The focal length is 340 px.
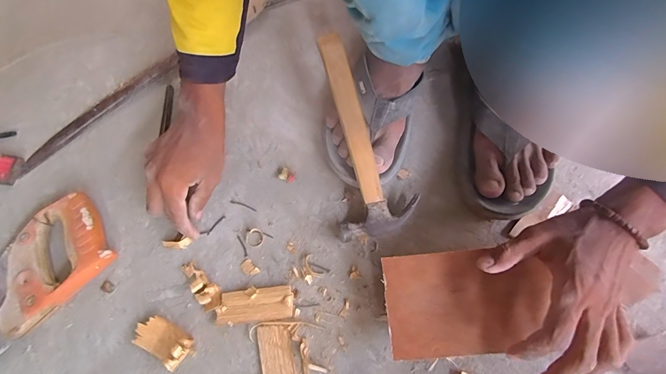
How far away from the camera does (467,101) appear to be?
1.498 ft

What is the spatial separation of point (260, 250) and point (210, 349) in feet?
0.389

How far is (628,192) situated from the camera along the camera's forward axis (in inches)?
11.41

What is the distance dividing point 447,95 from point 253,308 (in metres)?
0.376

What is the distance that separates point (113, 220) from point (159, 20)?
34.3 cm

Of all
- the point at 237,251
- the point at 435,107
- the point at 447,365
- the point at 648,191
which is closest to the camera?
the point at 648,191

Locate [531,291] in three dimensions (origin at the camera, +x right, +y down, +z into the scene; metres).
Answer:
(0.202, 0.107, 0.349)

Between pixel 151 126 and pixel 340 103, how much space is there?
27.9cm

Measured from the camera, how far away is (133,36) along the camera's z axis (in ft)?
1.813

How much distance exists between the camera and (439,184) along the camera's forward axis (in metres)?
0.442

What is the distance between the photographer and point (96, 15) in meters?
0.559

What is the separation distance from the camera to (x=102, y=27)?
55.2 centimetres

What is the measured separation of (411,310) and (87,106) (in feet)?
1.713

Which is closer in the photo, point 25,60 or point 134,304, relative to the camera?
point 134,304

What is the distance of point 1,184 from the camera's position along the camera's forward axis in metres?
0.453

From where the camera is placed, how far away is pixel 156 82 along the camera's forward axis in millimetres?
501

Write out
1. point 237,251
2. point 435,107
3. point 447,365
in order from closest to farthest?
point 447,365 < point 237,251 < point 435,107

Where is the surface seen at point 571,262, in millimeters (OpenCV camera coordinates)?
(199, 63, 285)

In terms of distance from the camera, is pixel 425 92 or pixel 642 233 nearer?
pixel 642 233

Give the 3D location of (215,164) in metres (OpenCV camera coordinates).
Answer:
(-0.134, -0.025, 0.390)

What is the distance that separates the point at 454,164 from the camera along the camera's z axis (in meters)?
0.439

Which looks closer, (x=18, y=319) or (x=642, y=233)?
(x=642, y=233)

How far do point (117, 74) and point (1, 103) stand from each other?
6.43 inches
